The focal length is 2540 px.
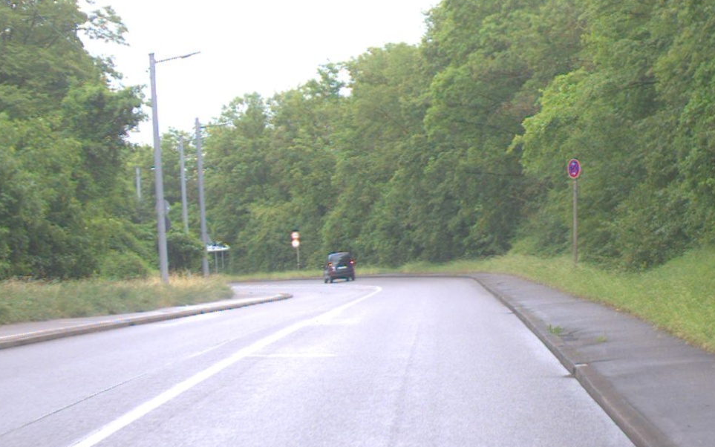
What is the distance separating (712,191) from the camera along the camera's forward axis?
5765cm

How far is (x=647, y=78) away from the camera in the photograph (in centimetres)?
6716

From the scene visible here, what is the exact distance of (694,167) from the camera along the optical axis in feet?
215

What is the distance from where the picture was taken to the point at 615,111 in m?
73.3

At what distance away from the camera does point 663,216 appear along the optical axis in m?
65.1

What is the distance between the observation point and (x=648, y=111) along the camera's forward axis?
7320 cm

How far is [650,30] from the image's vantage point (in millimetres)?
67192

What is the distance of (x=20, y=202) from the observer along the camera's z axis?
68.4 meters
